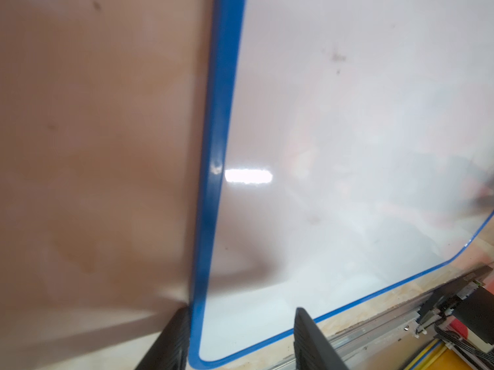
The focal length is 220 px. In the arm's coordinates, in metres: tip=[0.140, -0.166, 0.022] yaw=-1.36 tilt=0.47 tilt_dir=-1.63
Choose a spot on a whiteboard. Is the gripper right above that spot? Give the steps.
Whiteboard: at (383, 109)
Going straight down, the gripper lands at: (234, 295)
Error right in the picture ≈ 0.057 m
Error up in the picture ≈ 0.074 m
Picture right, in the arm's axes = (cos(yaw), sin(yaw)) = (cos(-1.36), sin(-1.36)) = (0.209, -0.978)
Picture up, in the arm's axes = (-sin(yaw), cos(yaw)) = (0.978, 0.209)
Move = error right × picture right + error up × picture up = 0.057 × (0.209, -0.978) + 0.074 × (0.978, 0.209) = (0.084, -0.040) m
New position = tip + move = (0.140, -0.166) + (0.084, -0.040) = (0.224, -0.206) m
Distance to move = √(0.084² + (-0.040)²) = 0.093 m
Lined up (within 0.02 m)? 0.093 ≥ 0.02, so no
